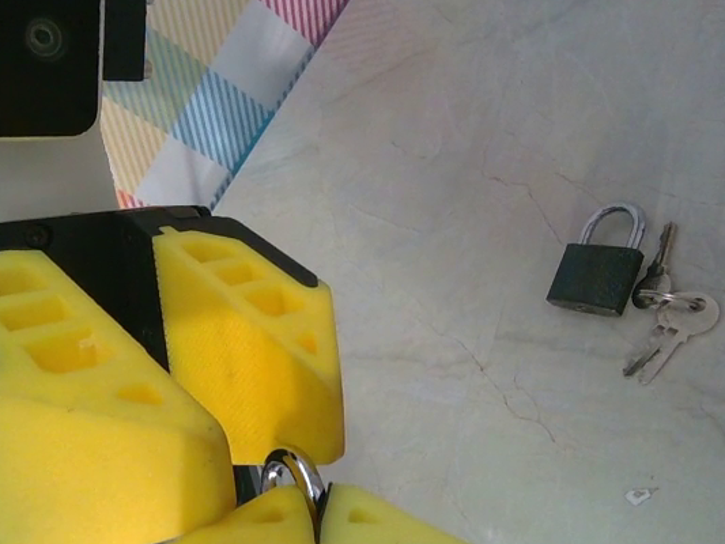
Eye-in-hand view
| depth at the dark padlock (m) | 0.225 |
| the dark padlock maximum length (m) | 0.052 |
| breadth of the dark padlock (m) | 0.032 |
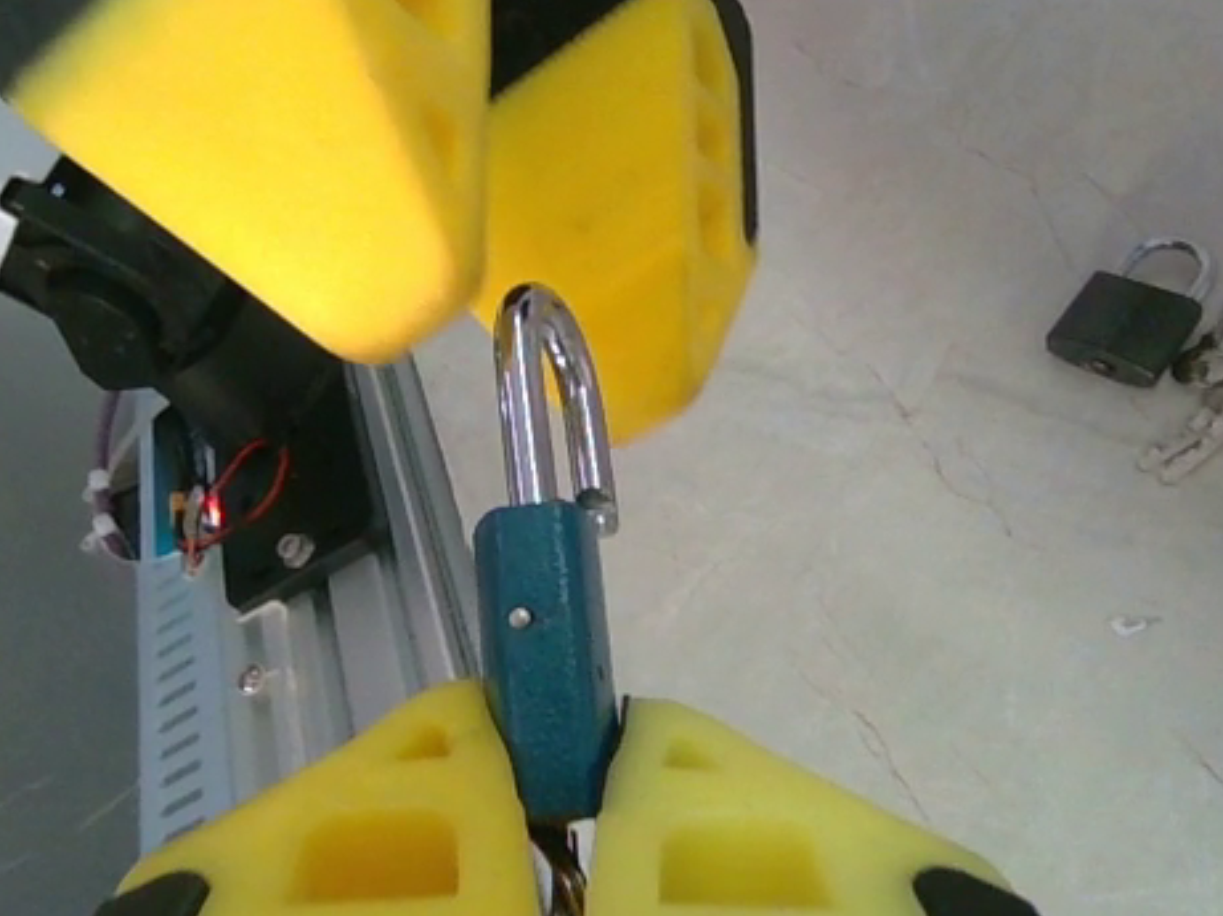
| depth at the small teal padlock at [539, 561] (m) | 0.083 |
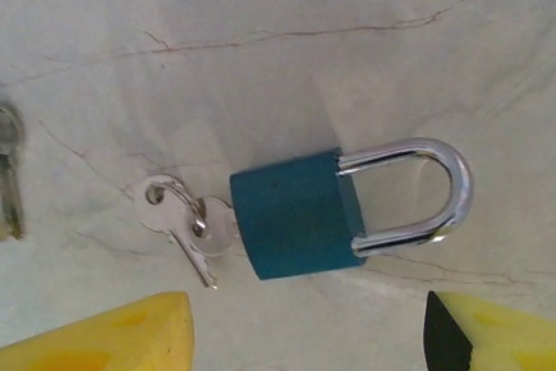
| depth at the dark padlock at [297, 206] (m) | 0.104 |
